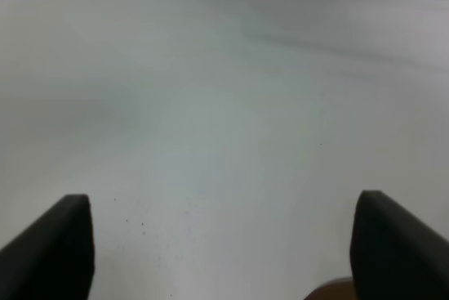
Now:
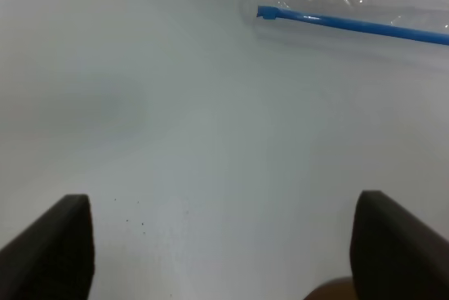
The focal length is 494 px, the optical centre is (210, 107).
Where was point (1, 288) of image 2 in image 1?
on the gripper
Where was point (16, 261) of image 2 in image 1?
on the gripper
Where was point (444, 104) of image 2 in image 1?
[445, 104]
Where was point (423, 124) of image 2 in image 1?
[424, 125]
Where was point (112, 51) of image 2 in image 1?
[112, 51]
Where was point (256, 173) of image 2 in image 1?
[256, 174]
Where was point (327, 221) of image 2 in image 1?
[327, 221]
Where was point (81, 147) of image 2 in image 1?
[81, 147]
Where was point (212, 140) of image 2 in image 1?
[212, 140]
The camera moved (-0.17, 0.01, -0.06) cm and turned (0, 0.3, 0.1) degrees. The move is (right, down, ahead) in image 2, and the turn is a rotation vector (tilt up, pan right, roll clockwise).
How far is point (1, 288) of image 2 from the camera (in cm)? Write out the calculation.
In image 1: it moves with the camera, so can't triangulate
Depth by eye: about 8.1 cm
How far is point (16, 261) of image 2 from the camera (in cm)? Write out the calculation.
In image 1: it moves with the camera, so can't triangulate
Depth by eye: about 9.0 cm
